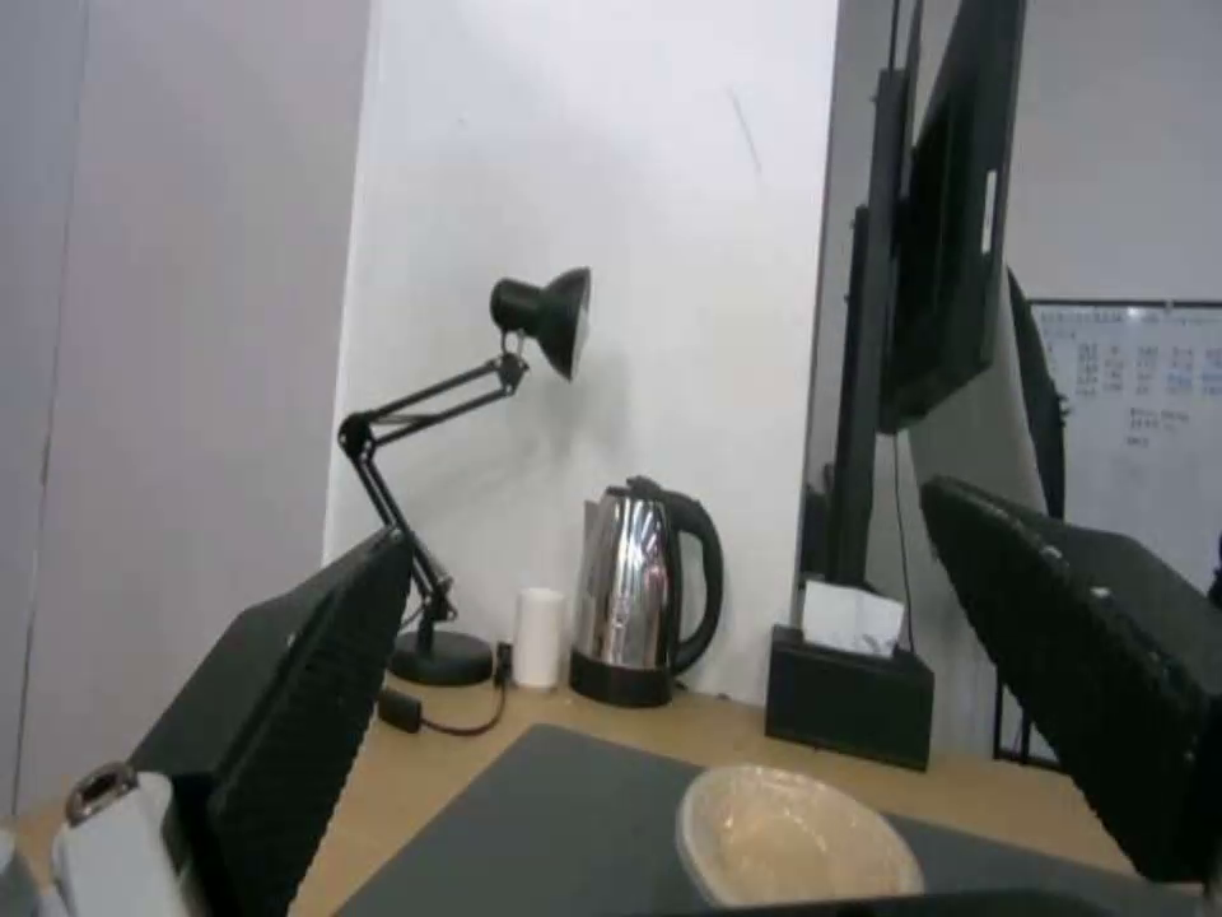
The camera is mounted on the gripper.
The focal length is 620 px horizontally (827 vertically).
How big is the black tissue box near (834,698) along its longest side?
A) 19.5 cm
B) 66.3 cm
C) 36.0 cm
A
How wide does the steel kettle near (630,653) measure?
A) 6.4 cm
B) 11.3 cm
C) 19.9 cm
C
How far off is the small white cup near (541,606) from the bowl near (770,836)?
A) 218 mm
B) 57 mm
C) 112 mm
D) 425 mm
D
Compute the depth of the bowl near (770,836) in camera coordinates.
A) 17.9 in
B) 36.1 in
A
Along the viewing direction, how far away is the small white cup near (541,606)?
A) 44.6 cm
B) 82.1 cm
B
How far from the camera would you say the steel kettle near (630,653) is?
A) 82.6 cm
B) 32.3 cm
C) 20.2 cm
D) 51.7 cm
A
